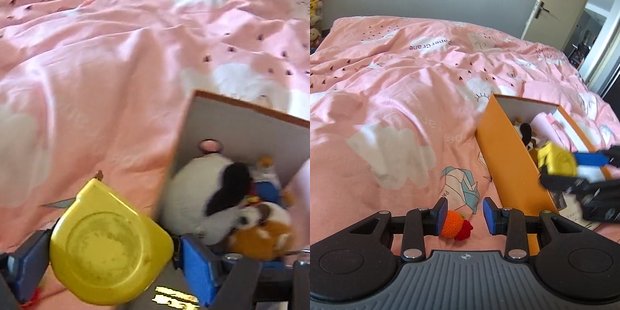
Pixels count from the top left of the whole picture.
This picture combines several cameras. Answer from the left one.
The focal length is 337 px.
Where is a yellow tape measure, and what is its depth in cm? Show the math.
Location: (110, 252)
Edge pixels: (64, 212), (147, 288)
Size in the image = √((147 − 64)² + (288 − 212)²) = 113 px
Actual size ≈ 4.5 cm
Depth = focal length × actual size ÷ size in the image = 337 × 4.5 ÷ 113 = 13.4 cm
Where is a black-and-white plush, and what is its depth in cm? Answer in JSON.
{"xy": [204, 199], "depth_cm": 27.6}
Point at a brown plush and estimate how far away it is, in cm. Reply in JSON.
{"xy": [264, 232], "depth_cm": 27.5}
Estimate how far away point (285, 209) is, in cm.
30.2
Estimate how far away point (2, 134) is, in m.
0.326
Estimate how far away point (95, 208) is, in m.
0.134
